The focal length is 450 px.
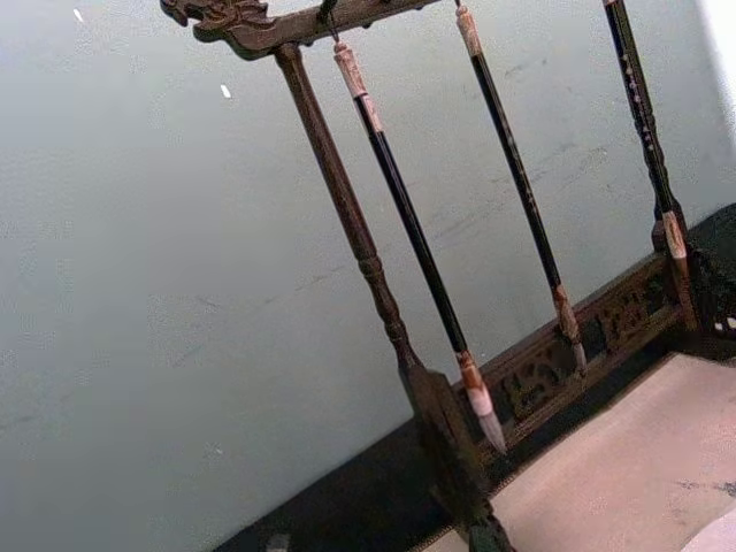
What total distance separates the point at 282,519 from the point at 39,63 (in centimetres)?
43.3

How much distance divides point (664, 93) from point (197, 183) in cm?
56.0

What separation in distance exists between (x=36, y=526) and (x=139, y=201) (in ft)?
0.933

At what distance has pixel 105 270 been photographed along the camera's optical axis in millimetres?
377

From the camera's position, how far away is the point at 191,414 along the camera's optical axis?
0.408 meters

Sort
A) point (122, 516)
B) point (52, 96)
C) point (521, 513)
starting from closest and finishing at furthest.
point (521, 513) → point (52, 96) → point (122, 516)

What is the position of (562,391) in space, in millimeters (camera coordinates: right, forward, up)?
(136, 318, -86)

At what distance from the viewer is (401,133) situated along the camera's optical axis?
441 millimetres

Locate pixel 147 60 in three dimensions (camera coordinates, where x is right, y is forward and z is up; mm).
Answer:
(-184, 371, 173)

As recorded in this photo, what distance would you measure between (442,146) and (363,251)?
24.2cm

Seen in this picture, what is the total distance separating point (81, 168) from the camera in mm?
365

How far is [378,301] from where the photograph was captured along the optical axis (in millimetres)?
268

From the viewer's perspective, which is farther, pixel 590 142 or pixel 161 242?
pixel 590 142

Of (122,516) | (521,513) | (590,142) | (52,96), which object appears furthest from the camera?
(590,142)

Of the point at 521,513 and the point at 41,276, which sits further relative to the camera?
the point at 41,276

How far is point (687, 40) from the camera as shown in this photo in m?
0.560

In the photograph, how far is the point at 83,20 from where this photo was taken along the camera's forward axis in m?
0.354

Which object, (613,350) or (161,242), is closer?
(613,350)

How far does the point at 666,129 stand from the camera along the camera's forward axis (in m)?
0.569

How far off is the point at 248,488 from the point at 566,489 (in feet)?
0.923

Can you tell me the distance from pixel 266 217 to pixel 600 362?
302 mm

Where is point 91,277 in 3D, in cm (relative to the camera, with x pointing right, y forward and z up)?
(-23.2, 37.5, -0.7)

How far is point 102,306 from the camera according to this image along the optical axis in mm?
379
